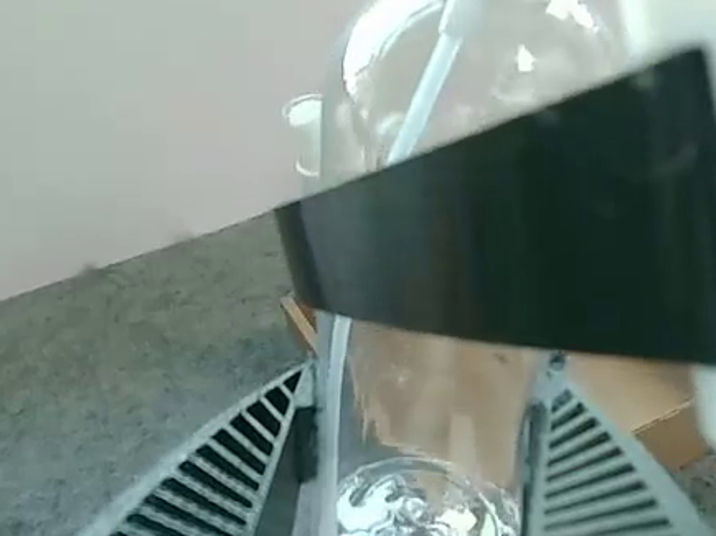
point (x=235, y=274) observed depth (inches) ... 19
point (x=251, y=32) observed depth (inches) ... 18
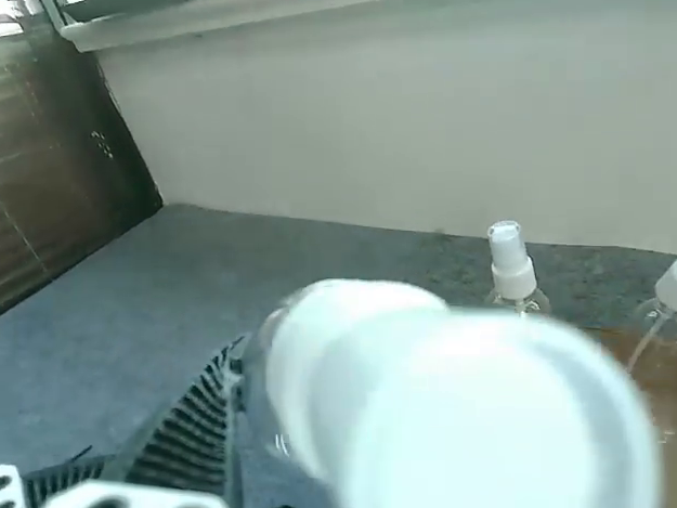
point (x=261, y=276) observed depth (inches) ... 22
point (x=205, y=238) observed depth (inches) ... 26
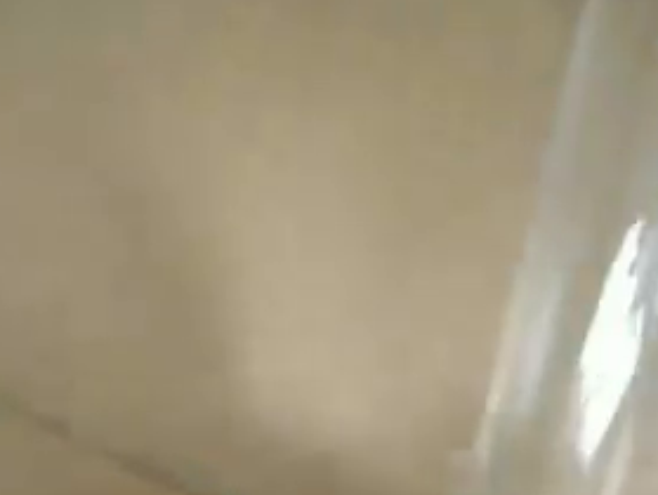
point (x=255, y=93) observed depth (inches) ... 5
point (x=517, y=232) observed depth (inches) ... 5
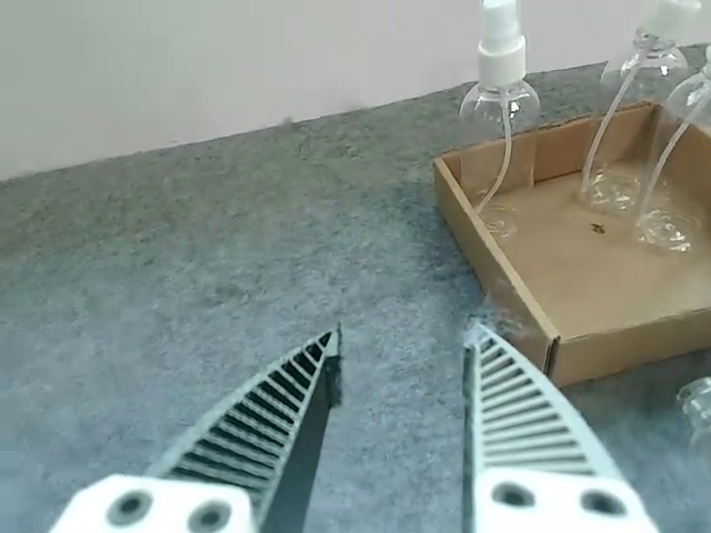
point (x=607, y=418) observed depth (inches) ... 9
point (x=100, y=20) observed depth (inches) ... 15
